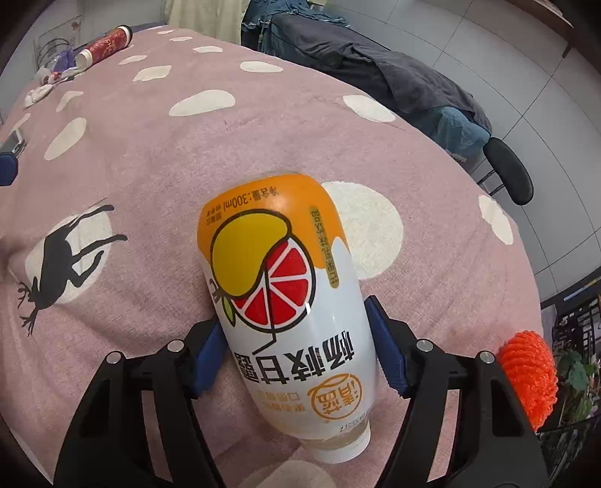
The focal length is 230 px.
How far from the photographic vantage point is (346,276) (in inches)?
3.45

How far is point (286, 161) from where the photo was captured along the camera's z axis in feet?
0.53

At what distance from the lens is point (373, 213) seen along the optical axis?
0.507 ft

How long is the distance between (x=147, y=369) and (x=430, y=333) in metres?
0.15

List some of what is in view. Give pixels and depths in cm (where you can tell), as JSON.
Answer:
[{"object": "red tube", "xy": [107, 45]}, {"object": "juice bottle", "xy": [282, 300], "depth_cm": 7.6}, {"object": "orange mesh ball", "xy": [530, 379]}]

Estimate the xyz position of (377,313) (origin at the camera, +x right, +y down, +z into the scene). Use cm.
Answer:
(3.4, 3.2, 9.7)

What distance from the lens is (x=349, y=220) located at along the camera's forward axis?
14.8 centimetres

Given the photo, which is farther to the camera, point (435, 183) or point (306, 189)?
point (435, 183)

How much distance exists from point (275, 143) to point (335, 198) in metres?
0.07

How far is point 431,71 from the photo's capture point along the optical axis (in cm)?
48.2

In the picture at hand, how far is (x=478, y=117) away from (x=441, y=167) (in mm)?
676

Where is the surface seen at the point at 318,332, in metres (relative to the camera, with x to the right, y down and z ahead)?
(0.006, 0.031, 0.076)

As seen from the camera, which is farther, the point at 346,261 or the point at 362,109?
the point at 362,109

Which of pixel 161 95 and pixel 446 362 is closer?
pixel 446 362

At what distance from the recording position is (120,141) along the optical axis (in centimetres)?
15.2

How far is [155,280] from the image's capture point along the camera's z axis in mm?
103

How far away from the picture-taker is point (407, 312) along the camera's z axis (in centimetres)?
13.0

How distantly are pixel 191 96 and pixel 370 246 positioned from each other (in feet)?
0.82
